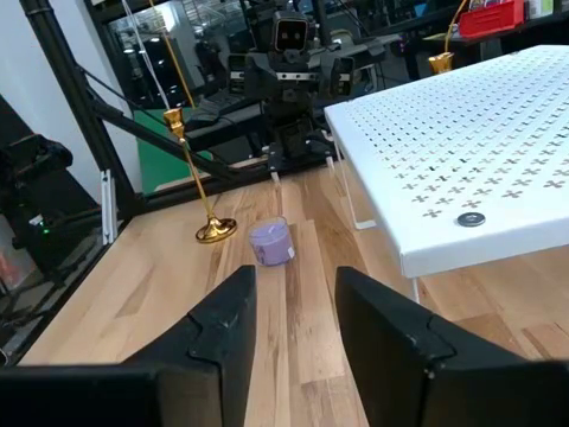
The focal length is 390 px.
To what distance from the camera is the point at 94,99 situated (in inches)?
27.49

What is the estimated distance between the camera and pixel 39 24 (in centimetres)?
64.5

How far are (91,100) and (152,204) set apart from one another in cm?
22.9

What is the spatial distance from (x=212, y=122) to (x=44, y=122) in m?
2.898

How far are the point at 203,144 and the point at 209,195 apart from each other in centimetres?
42.7

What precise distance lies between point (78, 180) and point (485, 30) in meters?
3.399

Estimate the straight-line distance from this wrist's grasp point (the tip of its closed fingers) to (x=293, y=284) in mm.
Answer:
317

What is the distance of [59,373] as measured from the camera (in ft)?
0.109

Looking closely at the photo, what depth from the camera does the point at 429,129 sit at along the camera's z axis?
0.262m

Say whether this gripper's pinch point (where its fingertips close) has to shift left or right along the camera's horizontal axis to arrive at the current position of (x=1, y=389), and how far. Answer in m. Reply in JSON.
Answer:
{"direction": "left", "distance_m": 0.031}

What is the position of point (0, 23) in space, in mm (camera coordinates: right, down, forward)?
(-2332, -1561, 3017)

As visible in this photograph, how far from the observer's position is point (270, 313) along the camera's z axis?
0.387m

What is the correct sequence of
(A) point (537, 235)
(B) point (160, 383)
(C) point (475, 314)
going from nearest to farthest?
1. (B) point (160, 383)
2. (A) point (537, 235)
3. (C) point (475, 314)

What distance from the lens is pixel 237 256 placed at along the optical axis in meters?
0.514

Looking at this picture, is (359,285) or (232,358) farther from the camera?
(359,285)

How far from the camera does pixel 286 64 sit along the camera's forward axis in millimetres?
544

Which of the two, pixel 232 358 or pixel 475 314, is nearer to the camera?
pixel 232 358

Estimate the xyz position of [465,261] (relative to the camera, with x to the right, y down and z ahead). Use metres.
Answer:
(0.067, 0.018, 0.147)

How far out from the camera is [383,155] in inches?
9.57

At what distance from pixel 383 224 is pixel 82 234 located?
2.624ft

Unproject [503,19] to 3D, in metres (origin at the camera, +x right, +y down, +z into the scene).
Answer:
(1.336, -1.187, 2.405)

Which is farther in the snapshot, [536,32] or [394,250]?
[536,32]

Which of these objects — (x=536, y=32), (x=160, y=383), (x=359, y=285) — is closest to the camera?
(x=160, y=383)

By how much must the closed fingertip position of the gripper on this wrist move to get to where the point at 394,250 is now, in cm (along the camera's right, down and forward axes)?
(3.8, -0.4, 4.5)

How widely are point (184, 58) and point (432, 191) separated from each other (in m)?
3.679

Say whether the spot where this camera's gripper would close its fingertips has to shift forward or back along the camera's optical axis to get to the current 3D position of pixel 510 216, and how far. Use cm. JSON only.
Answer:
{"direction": "forward", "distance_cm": 3.8}

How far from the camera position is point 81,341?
1.414 feet
